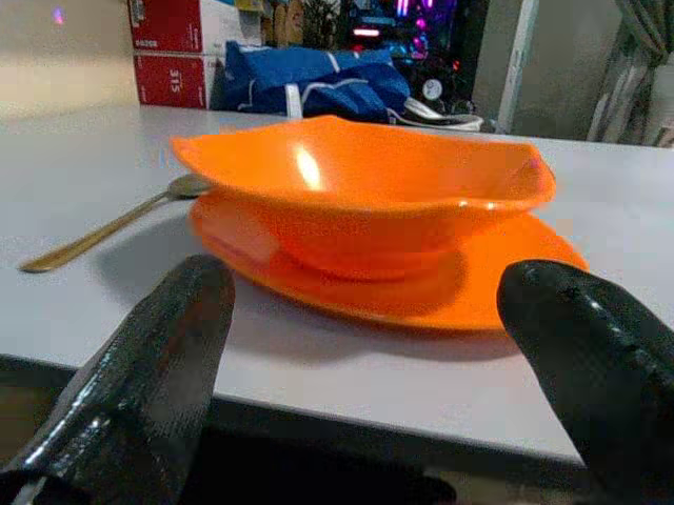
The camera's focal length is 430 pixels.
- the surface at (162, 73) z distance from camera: 831 mm.
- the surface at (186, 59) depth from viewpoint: 815 mm.
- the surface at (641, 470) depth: 62 mm.
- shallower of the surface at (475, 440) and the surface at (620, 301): The surface at (620, 301).
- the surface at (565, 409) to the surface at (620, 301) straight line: 23 mm.
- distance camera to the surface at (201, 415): 79 mm.
